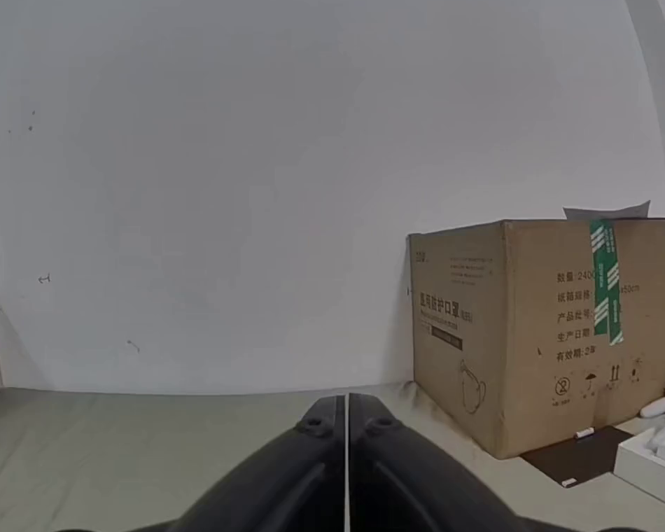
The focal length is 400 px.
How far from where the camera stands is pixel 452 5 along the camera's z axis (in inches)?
52.52

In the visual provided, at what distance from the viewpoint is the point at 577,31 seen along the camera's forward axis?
1.440 m

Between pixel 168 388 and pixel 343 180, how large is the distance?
90.2 cm

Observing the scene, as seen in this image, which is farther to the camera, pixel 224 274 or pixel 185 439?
pixel 224 274

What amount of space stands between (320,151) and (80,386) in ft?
3.796

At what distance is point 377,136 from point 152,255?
0.847 meters

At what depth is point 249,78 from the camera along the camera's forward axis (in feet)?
4.039

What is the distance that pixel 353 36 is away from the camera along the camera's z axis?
127.9cm

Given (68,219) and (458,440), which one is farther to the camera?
(68,219)

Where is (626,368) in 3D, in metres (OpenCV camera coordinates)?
(0.687, 0.255, 0.750)

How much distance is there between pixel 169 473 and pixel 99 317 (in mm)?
691

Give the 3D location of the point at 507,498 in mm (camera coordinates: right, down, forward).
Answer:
(298, 410, 575)

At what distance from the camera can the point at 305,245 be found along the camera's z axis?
1.270 m

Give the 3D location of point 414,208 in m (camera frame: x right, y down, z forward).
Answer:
(0.278, -0.195, 1.321)

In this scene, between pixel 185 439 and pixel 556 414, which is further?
pixel 185 439

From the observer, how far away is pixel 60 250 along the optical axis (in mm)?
1149

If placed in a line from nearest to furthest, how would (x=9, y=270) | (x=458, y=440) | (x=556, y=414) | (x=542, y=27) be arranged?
(x=556, y=414) < (x=458, y=440) < (x=9, y=270) < (x=542, y=27)

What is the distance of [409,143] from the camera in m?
1.314

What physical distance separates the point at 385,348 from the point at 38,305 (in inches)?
47.90

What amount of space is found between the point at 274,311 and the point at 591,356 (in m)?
0.916

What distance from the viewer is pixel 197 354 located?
4.017 feet

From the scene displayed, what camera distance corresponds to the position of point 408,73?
4.298ft

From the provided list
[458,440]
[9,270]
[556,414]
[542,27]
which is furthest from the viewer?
[542,27]
